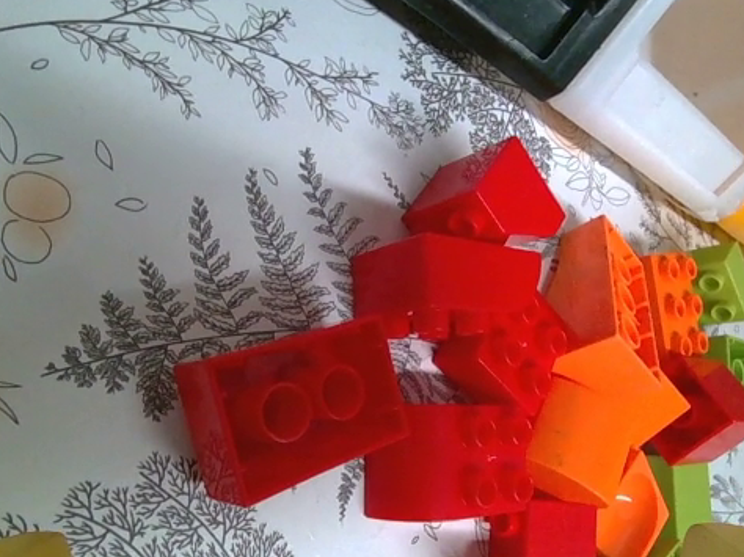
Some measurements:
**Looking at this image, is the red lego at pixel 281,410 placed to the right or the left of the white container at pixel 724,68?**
left

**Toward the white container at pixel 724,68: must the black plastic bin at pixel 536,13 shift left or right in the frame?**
right

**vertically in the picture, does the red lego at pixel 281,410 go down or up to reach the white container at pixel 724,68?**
up

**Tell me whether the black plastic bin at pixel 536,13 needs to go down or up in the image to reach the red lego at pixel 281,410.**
down

